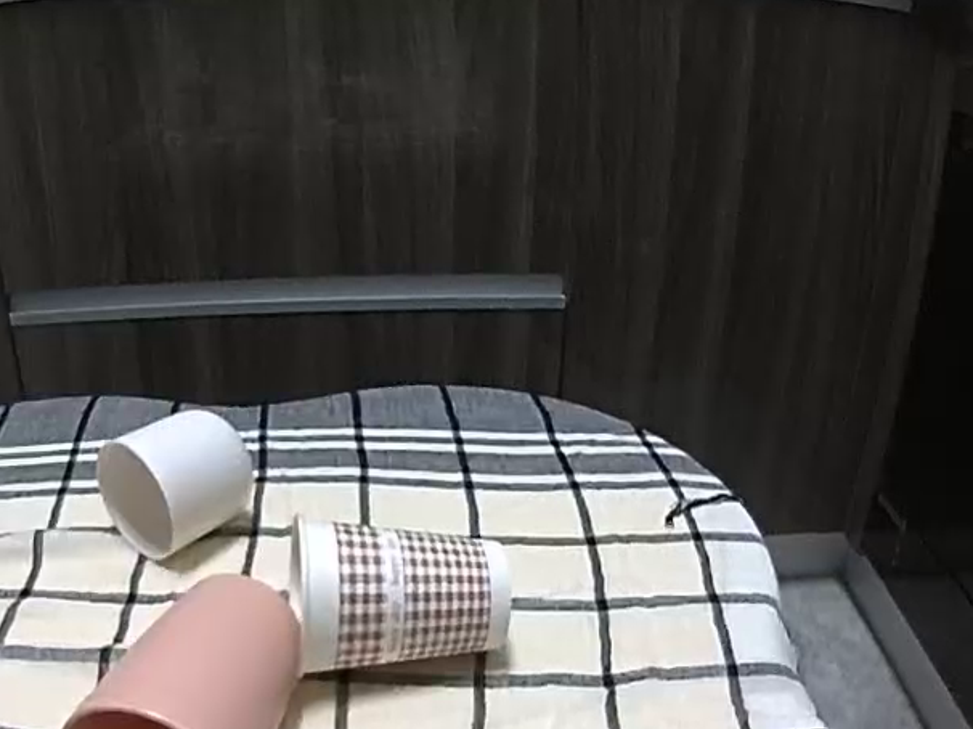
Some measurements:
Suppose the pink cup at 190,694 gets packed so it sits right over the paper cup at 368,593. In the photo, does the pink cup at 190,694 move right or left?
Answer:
Right
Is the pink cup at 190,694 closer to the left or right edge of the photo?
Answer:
Left
